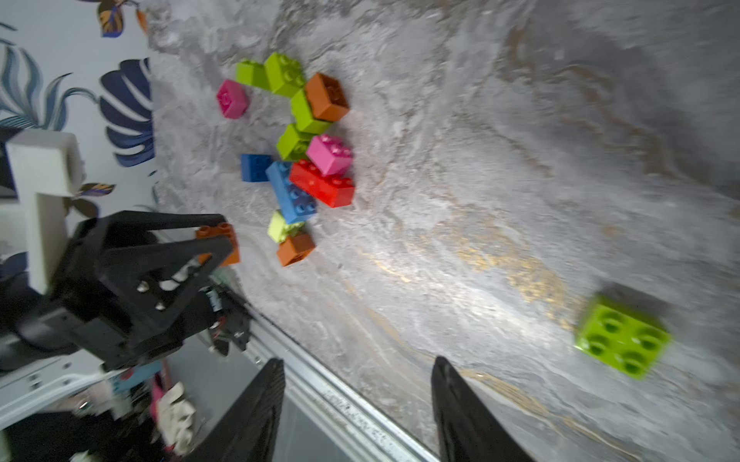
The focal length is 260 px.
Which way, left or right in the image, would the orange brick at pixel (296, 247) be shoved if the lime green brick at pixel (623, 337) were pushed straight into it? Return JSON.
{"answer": "left"}
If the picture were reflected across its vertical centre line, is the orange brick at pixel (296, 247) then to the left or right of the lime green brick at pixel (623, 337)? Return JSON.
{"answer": "right"}
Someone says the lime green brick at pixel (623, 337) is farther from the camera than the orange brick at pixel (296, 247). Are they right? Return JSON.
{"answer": "no"}
